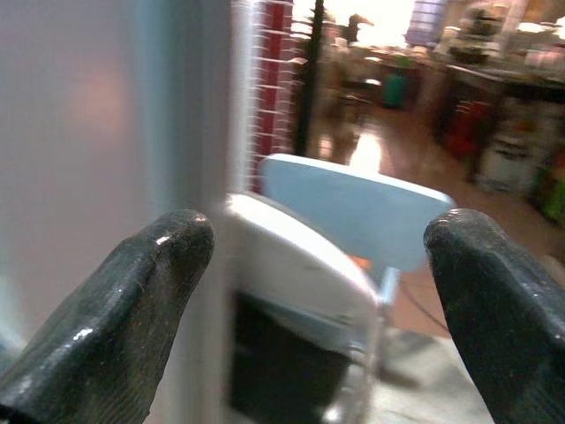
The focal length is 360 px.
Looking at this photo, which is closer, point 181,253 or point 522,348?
point 522,348

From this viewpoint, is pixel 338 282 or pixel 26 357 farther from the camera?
pixel 338 282

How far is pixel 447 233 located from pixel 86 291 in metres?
0.080

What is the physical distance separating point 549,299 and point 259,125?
2.520 ft

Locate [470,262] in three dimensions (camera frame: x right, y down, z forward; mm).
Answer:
(42, 12, 77)

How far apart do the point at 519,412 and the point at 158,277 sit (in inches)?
2.85

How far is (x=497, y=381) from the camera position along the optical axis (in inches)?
2.72

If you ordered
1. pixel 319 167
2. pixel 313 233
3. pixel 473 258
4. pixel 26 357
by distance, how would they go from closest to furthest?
1. pixel 26 357
2. pixel 473 258
3. pixel 313 233
4. pixel 319 167

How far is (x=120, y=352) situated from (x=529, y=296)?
0.234ft

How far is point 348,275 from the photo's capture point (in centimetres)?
32.2

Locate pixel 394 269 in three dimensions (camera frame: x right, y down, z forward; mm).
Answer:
(240, 129, 755)

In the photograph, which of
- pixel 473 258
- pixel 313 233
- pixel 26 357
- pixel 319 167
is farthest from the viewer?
pixel 319 167

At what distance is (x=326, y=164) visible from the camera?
2.395ft

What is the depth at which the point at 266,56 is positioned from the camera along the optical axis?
2.380 ft

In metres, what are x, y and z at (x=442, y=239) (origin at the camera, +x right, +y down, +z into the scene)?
(0.041, 0.008, 0.089)

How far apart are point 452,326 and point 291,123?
75.8 cm

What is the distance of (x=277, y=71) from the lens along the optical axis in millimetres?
736

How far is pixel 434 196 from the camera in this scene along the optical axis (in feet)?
2.157

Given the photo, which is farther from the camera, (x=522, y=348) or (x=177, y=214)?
(x=177, y=214)

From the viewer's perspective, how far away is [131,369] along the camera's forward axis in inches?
2.49

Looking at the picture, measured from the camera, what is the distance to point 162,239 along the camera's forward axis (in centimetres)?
7.8

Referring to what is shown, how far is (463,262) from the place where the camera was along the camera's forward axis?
3.15 inches

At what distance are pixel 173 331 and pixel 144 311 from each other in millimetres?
20
